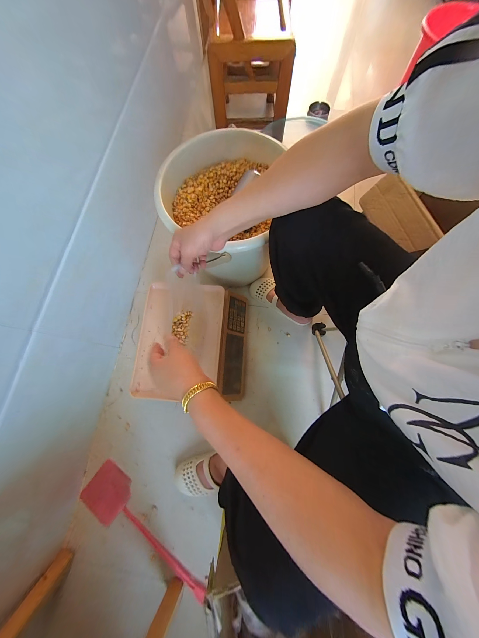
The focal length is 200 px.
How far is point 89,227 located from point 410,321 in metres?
0.730

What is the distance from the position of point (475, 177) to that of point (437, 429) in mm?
229

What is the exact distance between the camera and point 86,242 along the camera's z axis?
0.561 metres

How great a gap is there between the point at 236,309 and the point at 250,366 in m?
0.198

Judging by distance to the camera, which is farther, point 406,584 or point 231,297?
point 231,297

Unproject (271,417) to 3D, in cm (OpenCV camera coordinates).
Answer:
(10.0, 30.5, 63.1)

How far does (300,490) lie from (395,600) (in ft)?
0.253

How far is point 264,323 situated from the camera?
28.02 inches

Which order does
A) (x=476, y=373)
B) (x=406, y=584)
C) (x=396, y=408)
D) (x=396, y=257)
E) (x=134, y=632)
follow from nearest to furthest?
(x=406, y=584), (x=476, y=373), (x=396, y=408), (x=396, y=257), (x=134, y=632)

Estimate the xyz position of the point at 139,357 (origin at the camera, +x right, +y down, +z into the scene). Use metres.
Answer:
(-0.282, 0.110, 0.576)

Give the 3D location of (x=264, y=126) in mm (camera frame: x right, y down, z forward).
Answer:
(98, -739, 781)

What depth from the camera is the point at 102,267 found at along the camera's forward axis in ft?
2.059

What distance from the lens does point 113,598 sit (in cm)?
50.6

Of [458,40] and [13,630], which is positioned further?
[13,630]

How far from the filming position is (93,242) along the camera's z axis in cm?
57.7

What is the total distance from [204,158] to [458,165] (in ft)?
1.764

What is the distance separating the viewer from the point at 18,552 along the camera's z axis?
19.34 inches

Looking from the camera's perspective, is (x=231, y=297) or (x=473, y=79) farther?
(x=231, y=297)

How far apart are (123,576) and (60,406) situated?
18.85 inches

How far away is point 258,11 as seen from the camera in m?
0.682

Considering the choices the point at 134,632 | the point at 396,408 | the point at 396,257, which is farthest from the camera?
the point at 134,632

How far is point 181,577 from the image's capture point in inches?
21.10

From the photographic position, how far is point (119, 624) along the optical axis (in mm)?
475
